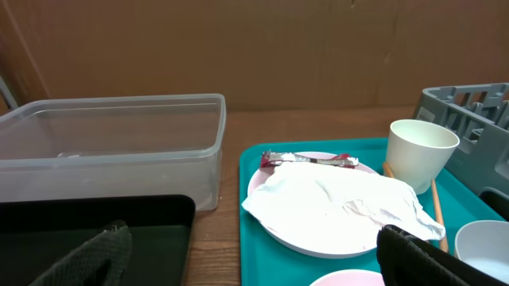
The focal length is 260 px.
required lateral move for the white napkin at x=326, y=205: right
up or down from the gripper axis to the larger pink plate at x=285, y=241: down
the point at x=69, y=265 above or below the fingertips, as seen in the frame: below
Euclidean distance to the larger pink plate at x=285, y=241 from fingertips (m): 0.182
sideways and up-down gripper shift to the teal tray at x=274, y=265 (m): right: 0.021 and down: 0.157
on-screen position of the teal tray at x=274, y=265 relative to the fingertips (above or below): below
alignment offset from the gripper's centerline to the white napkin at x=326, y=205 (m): right: 0.082 and down: 0.122
